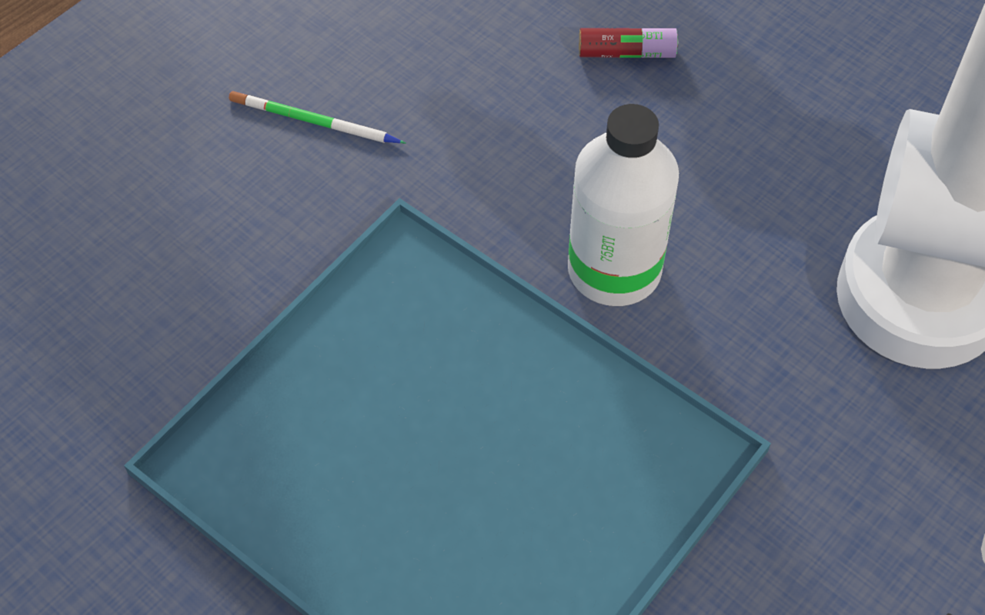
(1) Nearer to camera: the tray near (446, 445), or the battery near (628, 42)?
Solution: the tray
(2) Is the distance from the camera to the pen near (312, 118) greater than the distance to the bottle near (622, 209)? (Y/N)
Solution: Y
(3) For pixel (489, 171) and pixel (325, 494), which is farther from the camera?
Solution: pixel (489, 171)
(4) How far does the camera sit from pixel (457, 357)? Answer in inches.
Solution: 37.0 inches
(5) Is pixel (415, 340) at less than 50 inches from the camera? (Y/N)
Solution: Y
